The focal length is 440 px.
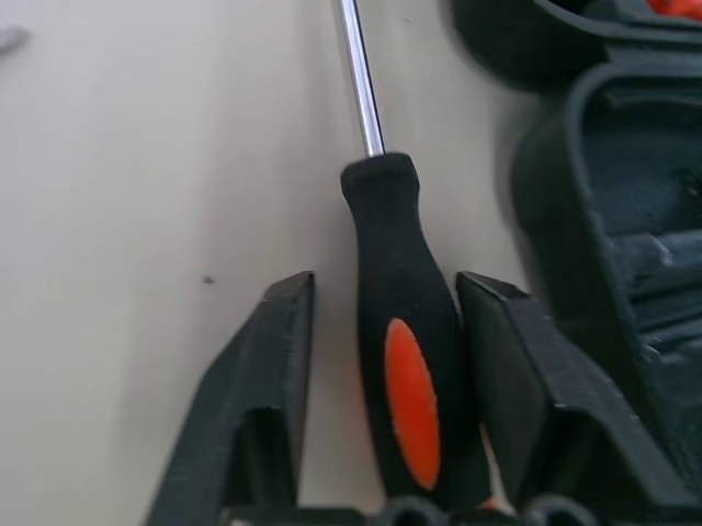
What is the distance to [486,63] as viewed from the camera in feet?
0.43

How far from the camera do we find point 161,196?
0.10 metres

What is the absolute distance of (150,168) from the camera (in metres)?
0.10

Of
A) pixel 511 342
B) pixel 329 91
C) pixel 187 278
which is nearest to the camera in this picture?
pixel 511 342

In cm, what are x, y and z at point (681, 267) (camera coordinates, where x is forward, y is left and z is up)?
(11.0, -8.5, 0.0)

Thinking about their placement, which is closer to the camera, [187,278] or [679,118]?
[187,278]

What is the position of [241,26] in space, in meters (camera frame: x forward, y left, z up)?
(0.117, 0.030, 0.065)

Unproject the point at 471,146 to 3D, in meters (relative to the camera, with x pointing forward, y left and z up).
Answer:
(0.121, -0.034, 0.034)

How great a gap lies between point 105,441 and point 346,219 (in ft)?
0.22

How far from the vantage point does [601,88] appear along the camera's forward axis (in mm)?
110

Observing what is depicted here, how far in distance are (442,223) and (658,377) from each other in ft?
0.19

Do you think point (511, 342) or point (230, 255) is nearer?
point (511, 342)

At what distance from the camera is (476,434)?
3.38 inches

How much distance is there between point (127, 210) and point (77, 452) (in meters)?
0.05

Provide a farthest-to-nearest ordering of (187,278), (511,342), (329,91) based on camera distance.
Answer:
(329,91) → (187,278) → (511,342)

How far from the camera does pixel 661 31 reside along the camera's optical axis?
123 mm

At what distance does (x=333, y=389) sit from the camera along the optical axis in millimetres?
88

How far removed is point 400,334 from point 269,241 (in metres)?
0.04

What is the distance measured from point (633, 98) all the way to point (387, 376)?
0.10 m

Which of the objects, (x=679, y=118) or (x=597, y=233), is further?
(x=679, y=118)

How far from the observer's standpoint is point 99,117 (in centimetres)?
10.1

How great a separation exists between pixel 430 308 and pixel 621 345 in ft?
0.13

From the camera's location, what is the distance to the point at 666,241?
0.357 ft
